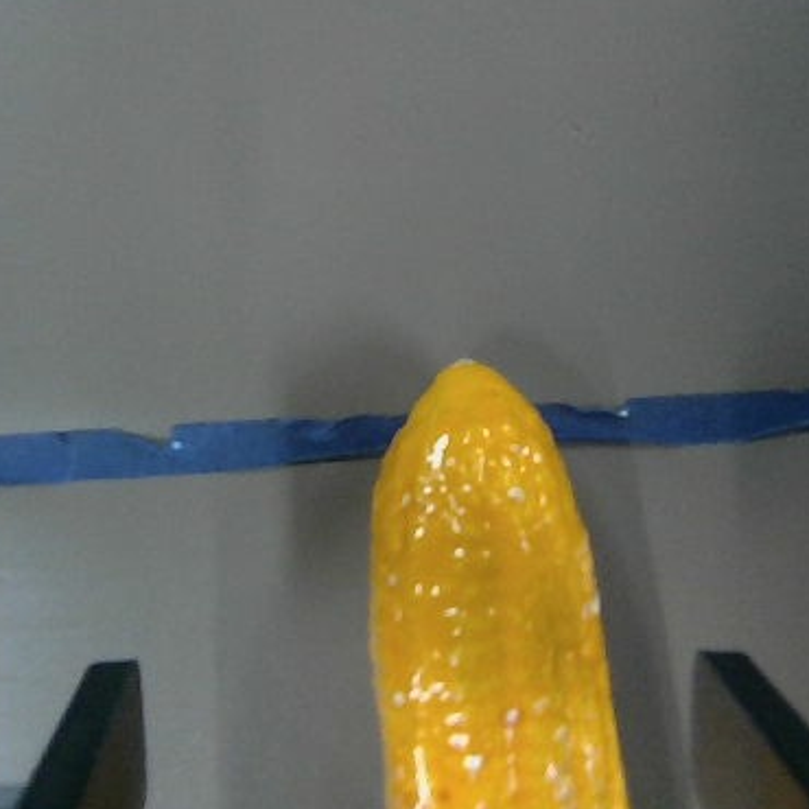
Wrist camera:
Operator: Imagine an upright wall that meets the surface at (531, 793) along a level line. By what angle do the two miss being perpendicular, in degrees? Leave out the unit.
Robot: 4
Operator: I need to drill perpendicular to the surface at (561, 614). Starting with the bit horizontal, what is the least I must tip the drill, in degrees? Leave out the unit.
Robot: 60
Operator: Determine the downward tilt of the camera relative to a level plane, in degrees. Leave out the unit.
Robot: 84
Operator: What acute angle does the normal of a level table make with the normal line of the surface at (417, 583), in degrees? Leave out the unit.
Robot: 31
